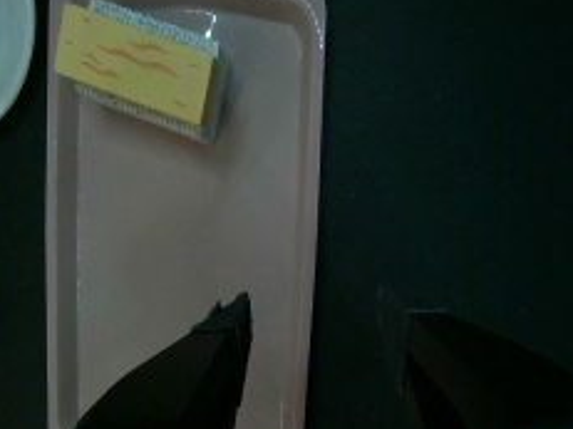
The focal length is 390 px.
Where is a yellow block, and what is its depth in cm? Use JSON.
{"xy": [142, 68], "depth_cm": 19.5}
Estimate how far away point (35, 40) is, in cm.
23.7
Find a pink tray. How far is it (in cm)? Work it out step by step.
Position in the image: (192, 244)
Edge pixels: (45, 224), (315, 234)
Span in pixels = sqrt((315 - 45)^2 + (234 - 224)^2) = 270 px
Physical span: about 16.4 cm
Depth = focal length * physical span / span in pixels = 390 * 16.4 / 270 = 23.7 cm
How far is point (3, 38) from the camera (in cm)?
23.4
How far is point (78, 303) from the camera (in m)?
0.242
